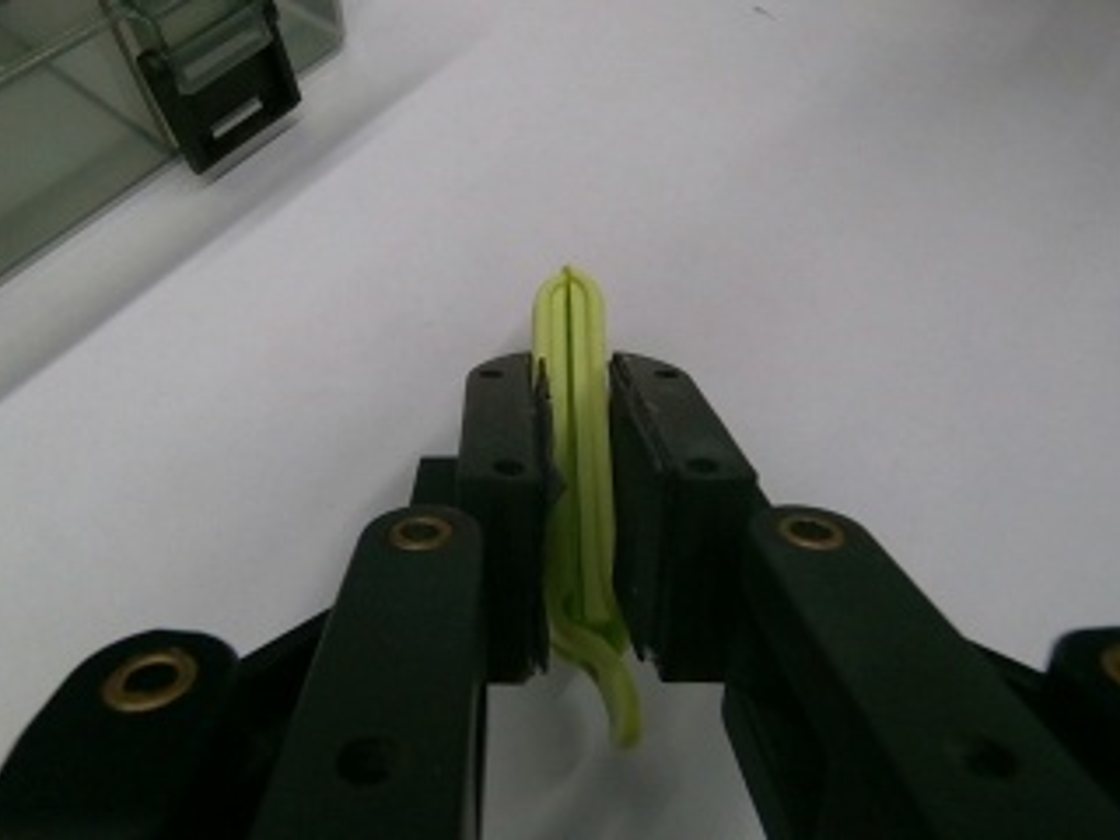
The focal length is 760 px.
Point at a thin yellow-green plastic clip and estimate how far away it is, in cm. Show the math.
Position in the image: (568, 358)
Edge pixels: (558, 278), (593, 676)
Span in the image = √((593 - 558)² + (676 - 278)²) = 400 px
Actual span ≈ 5.3 cm
Depth = focal length × actual span / span in the image = 760 × 5.3 / 400 = 10.1 cm
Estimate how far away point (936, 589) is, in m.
0.117
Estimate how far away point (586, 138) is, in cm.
16.1
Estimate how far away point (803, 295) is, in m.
0.143
